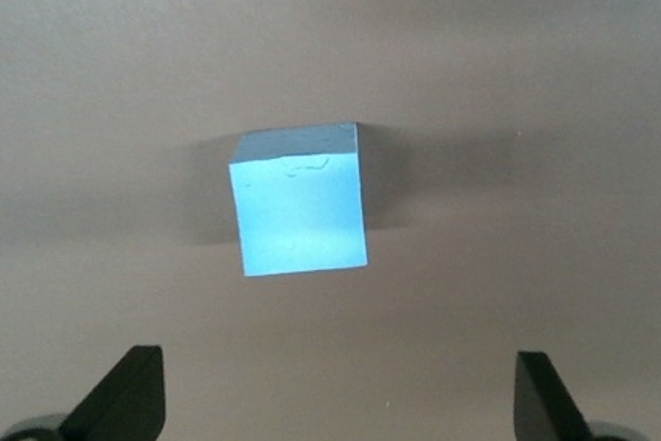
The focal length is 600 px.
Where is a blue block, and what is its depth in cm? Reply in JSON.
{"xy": [296, 176], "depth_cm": 28.0}
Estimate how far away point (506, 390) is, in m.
0.39
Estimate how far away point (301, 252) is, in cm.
29.0
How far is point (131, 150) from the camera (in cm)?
32.5
